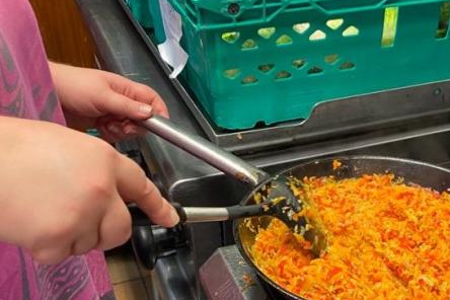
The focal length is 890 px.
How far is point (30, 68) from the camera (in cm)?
92.2
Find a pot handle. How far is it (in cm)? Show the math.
Position in the image: (205, 150)
Edges: (144, 120), (263, 180)
Size in pixels = sqrt((263 - 144)^2 + (180 - 120)^2) = 133 px
Actual size ≈ 14.6 cm
Depth = focal length * actual size / size in pixels = 890 * 14.6 / 133 = 97.7 cm
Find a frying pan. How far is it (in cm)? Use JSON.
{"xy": [358, 168], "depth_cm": 105.9}
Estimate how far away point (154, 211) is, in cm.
79.0
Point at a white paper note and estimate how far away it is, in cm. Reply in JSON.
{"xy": [171, 38], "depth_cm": 116.1}
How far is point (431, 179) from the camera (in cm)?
105.1
